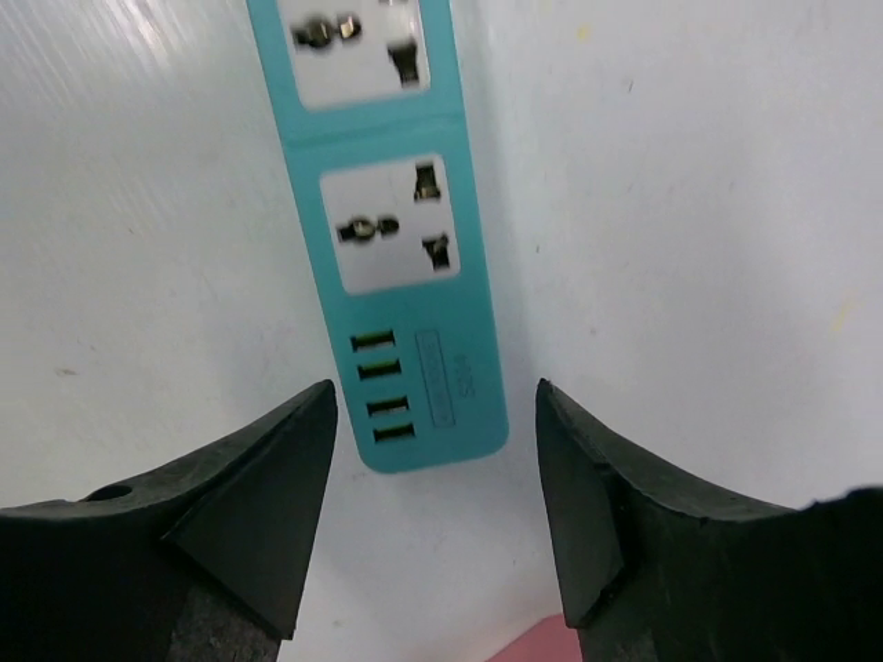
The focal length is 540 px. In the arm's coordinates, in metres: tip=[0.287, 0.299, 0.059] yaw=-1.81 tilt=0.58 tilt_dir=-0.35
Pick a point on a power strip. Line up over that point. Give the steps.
Power strip: pixel (363, 75)
Spot straight below the gripper: (431, 371)
Error right in the picture: about -0.016 m
Error up in the picture: about 0.083 m
Picture right, in the arm's axes = (cos(yaw), sin(yaw)) = (cos(-1.81), sin(-1.81)) = (-0.237, -0.972)
Picture up, in the arm's axes = (-sin(yaw), cos(yaw)) = (0.972, -0.237)
Move = error right * picture right + error up * picture up = -0.016 * (-0.237, -0.972) + 0.083 * (0.972, -0.237) = (0.084, -0.004) m
Goal = tip + move = (0.287, 0.299) + (0.084, -0.004) = (0.371, 0.295) m
Length of the move = sqrt(0.084^2 + (-0.004)^2) = 0.084 m
Lined up before moving (within 0.02 m)? 0.084 >= 0.02, so no
